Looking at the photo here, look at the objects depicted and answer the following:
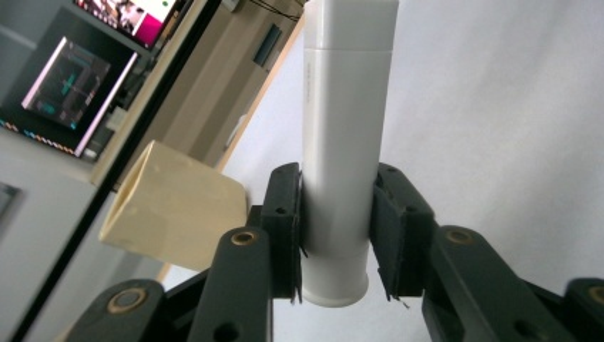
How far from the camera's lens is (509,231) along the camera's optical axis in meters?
0.13

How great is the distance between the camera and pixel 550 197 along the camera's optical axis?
126mm

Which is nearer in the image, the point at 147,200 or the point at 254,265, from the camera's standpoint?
the point at 254,265

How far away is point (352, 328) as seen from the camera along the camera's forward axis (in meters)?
0.17

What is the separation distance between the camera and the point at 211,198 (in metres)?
0.28

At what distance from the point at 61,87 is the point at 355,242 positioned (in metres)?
1.81

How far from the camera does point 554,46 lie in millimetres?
153

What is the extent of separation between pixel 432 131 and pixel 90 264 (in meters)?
1.49

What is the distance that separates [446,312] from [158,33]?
5.943 ft

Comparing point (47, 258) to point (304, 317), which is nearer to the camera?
point (304, 317)

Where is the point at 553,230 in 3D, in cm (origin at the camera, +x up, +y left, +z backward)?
(-2.3, -9.8, -12.0)

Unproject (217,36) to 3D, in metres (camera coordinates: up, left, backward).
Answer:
(0.597, 0.378, -1.362)

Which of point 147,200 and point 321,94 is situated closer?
point 321,94

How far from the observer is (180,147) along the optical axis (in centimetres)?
137.1

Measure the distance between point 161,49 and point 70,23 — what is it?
387 mm

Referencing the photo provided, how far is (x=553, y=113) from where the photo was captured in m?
0.14

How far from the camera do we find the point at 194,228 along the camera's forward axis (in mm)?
271
